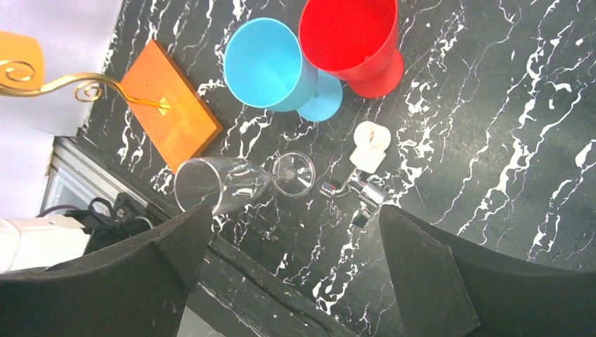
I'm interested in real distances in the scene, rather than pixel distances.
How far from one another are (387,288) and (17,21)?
74.0cm

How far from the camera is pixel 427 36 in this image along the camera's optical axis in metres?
0.378

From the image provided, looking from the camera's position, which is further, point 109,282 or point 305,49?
point 305,49

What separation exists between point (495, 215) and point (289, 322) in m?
0.330

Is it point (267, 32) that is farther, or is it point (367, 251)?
point (367, 251)

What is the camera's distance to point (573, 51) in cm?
32.5

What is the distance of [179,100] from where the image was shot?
0.506 m

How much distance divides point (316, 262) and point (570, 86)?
1.224ft

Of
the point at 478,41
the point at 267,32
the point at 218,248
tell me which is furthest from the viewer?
the point at 218,248

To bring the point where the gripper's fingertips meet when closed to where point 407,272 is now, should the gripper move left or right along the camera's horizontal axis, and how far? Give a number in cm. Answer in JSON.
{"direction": "right", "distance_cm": 4.2}

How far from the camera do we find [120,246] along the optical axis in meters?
0.089

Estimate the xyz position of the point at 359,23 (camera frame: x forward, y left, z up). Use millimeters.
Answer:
(306, -61, 150)

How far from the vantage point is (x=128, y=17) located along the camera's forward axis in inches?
22.43

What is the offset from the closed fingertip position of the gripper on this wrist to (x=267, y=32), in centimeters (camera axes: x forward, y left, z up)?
(14.7, 2.9, 15.5)

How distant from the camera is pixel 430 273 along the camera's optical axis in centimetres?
9.2

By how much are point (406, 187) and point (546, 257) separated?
17.0cm

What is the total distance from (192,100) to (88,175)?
0.328m

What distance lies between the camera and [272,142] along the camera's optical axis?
46.8 centimetres

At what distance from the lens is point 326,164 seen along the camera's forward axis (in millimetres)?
437

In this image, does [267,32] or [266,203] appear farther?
[266,203]

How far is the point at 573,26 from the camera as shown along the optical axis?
324 mm

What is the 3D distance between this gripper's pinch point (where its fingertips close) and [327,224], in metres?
0.300

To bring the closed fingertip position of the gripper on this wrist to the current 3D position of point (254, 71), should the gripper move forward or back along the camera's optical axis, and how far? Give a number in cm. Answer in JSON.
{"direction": "forward", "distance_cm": 17.7}

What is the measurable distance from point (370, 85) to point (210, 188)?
0.226 m

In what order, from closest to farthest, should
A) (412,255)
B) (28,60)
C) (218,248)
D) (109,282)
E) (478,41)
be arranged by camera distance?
1. (109,282)
2. (412,255)
3. (478,41)
4. (28,60)
5. (218,248)

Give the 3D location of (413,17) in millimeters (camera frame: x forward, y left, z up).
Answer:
(383, -146, 195)

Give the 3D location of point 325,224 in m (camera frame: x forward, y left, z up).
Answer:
(0.442, -0.039, -0.076)
